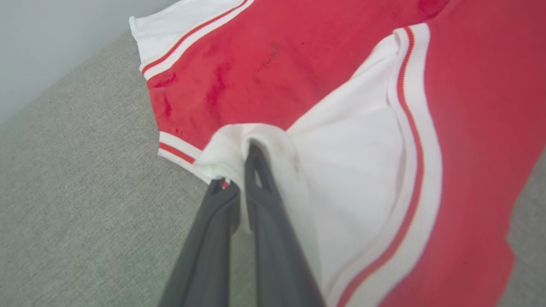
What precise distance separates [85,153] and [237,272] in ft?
0.47

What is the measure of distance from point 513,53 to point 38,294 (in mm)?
319

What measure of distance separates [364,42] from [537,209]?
0.14m

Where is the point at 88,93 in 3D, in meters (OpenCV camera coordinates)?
(-0.169, -0.055, 0.221)

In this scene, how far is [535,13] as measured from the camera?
0.17 metres

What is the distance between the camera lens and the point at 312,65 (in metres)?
0.19

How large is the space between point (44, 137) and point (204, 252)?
230mm

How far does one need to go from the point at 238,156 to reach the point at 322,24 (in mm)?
162

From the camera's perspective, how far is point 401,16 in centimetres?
19.5

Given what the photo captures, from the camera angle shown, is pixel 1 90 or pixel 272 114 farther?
pixel 1 90

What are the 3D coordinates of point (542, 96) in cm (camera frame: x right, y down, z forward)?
(15.4, -3.3, 15.2)

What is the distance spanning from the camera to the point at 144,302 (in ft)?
0.44

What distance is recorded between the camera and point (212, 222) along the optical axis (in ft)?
0.23

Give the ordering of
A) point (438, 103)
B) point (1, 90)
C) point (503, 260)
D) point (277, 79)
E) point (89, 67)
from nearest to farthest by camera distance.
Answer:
point (503, 260) < point (438, 103) < point (277, 79) < point (89, 67) < point (1, 90)

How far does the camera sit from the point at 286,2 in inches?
8.60

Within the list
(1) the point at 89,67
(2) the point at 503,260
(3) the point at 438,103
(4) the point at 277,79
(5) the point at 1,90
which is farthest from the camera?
(5) the point at 1,90

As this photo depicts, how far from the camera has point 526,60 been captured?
0.16 m

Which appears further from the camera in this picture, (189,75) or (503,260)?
(189,75)

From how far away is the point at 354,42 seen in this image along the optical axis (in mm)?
191

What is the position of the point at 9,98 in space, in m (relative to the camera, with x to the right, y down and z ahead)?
(-0.390, -0.079, 0.339)

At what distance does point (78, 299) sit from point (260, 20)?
22.5 centimetres

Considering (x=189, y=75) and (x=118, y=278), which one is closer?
(x=118, y=278)

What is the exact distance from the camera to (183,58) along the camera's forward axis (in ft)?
0.64
